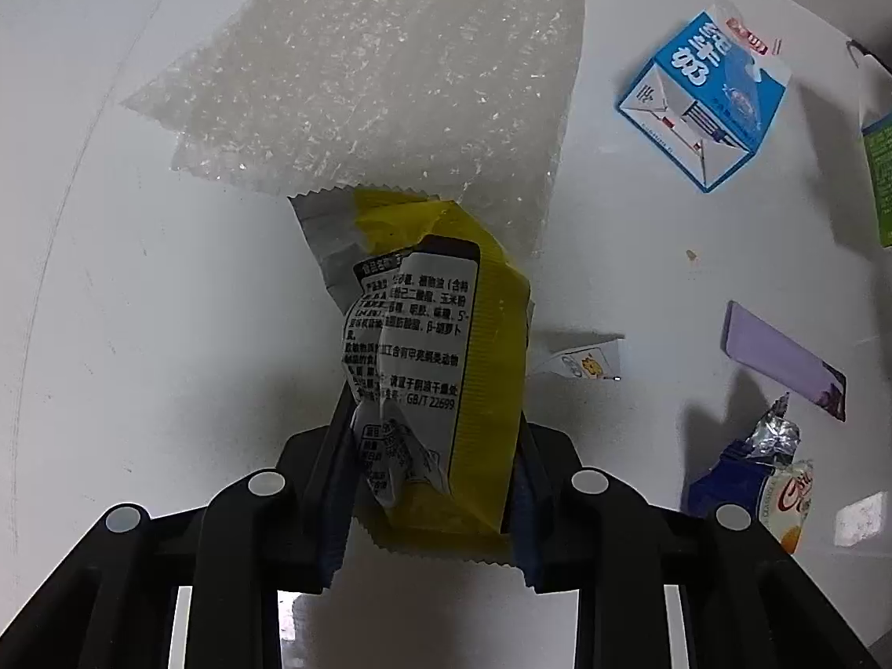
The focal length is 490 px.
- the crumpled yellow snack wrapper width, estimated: 35 millimeters
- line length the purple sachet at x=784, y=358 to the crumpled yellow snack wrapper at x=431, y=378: 204 millimeters
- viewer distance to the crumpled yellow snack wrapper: 85 millimeters
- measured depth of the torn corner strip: 179 millimeters
